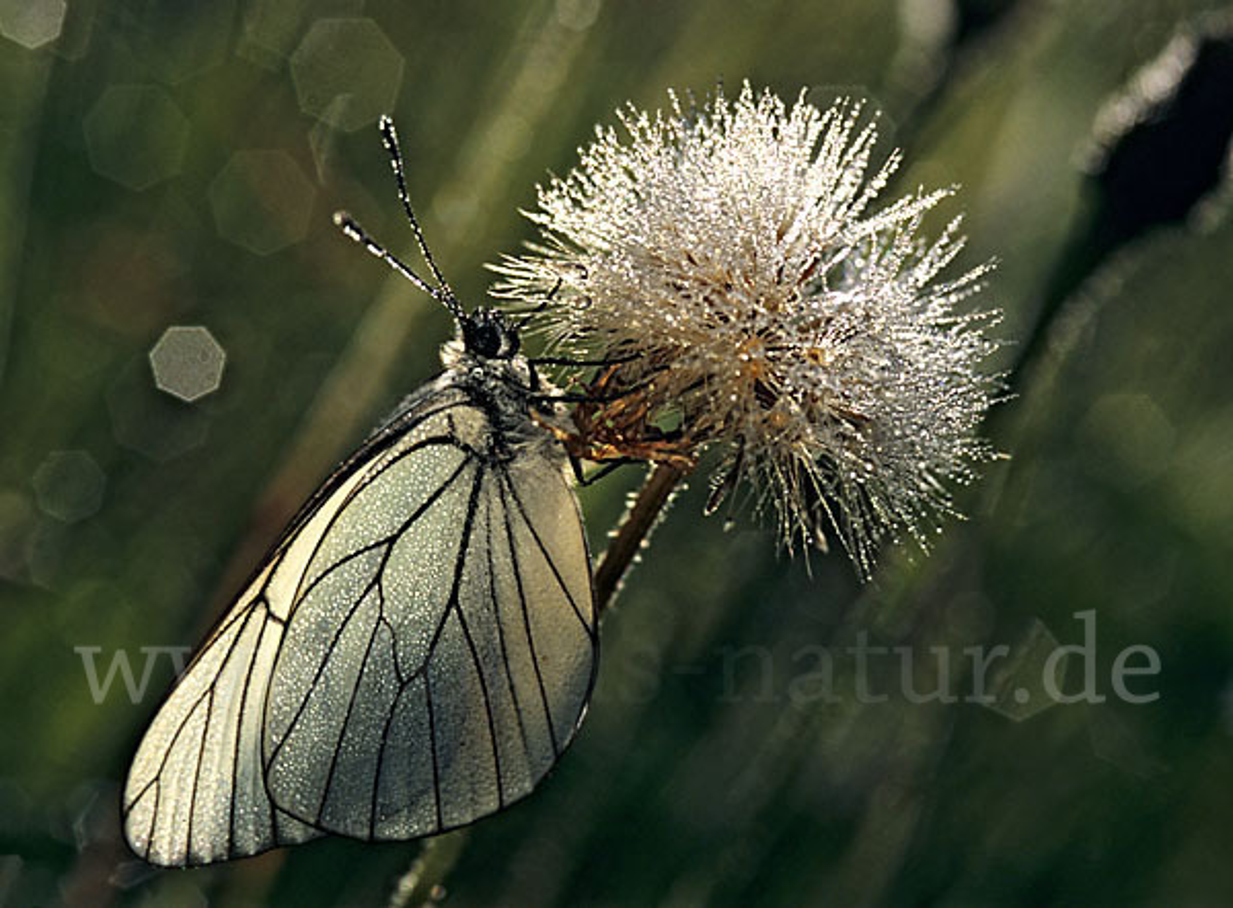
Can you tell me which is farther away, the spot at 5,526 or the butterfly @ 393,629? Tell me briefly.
Probably the spot at 5,526.
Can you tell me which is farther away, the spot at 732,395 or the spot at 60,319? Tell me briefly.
Probably the spot at 60,319.
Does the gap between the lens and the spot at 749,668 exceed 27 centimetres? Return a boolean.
false
